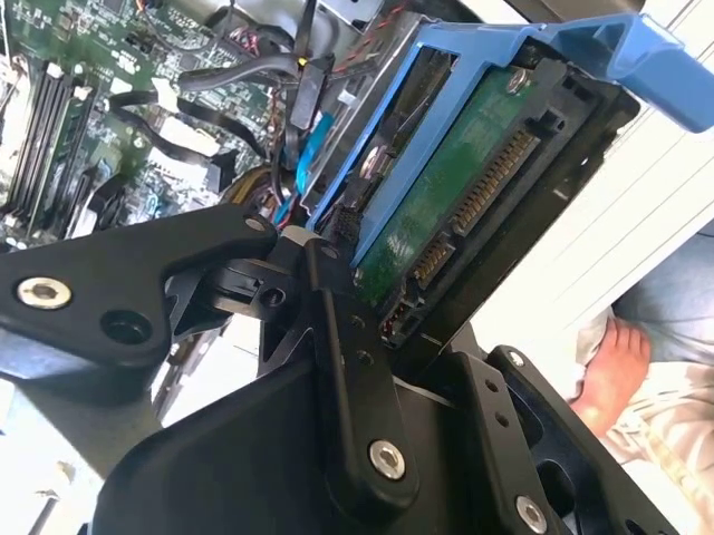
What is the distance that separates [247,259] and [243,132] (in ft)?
0.539

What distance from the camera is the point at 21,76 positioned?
1.063 ft

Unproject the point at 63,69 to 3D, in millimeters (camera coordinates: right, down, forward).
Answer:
(-214, -144, 319)

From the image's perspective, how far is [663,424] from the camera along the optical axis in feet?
2.202

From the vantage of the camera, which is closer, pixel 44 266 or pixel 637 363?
pixel 44 266

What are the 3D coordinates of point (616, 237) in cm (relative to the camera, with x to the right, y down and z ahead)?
(25.6, -2.8, 43.0)

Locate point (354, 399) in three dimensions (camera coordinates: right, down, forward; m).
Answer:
(0.000, 0.022, 0.071)

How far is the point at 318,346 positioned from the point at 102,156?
35.5cm

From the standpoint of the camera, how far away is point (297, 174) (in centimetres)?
28.0

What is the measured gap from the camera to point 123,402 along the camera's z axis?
65mm

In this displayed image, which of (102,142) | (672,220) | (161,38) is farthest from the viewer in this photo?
(672,220)

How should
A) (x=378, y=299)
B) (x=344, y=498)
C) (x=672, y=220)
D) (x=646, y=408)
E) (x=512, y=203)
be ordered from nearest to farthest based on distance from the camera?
1. (x=344, y=498)
2. (x=512, y=203)
3. (x=378, y=299)
4. (x=672, y=220)
5. (x=646, y=408)

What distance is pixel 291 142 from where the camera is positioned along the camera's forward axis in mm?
257

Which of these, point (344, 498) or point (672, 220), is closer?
point (344, 498)

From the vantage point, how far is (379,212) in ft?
0.437

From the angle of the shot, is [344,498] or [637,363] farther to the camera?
[637,363]

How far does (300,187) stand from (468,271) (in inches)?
7.82

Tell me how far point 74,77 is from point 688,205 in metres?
0.536

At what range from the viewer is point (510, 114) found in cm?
9.5

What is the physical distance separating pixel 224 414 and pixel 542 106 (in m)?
0.081

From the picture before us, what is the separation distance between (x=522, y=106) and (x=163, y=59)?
31.4 centimetres

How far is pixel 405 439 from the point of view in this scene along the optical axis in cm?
6.9

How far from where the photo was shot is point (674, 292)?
0.726 meters
